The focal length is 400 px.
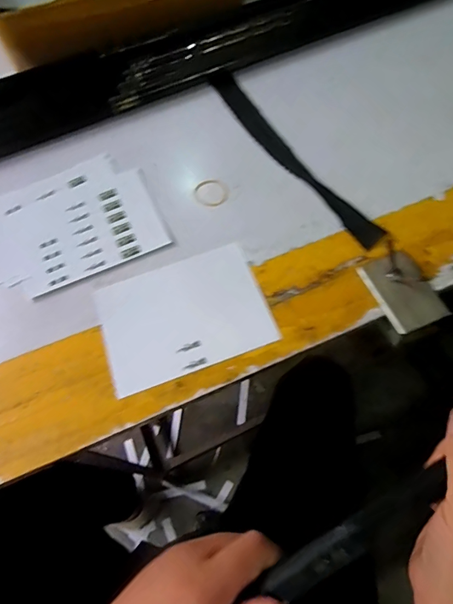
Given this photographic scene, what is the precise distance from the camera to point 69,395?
389 mm

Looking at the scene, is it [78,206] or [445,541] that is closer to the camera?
[445,541]

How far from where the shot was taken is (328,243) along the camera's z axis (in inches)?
17.38

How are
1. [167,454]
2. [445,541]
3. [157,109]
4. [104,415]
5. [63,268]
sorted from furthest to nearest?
1. [167,454]
2. [157,109]
3. [63,268]
4. [104,415]
5. [445,541]

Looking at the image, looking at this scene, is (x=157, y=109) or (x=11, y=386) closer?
(x=11, y=386)

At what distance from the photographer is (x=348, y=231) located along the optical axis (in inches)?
17.51

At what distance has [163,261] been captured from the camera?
0.449 metres

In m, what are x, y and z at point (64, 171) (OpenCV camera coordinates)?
(-0.201, -0.164, 0.520)

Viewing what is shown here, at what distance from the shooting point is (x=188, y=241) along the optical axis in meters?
0.456

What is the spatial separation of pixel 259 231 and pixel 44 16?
15.80 inches

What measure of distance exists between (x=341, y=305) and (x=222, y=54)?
0.426 meters

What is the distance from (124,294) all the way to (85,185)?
6.54 inches

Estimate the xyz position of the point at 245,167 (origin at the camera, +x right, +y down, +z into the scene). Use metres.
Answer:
(0.024, -0.165, 0.496)

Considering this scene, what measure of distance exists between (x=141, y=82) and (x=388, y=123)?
335mm

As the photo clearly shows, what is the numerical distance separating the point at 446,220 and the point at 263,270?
21.3 centimetres

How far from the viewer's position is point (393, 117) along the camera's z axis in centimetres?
51.2

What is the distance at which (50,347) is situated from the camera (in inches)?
16.20

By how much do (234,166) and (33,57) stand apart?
31.1 centimetres

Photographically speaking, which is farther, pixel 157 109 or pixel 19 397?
pixel 157 109

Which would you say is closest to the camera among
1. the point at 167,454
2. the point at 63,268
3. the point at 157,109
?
the point at 63,268

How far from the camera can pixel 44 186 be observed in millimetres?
512

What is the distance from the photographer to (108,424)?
37.3cm

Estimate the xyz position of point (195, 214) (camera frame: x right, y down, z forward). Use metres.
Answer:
(-0.036, -0.101, 0.474)
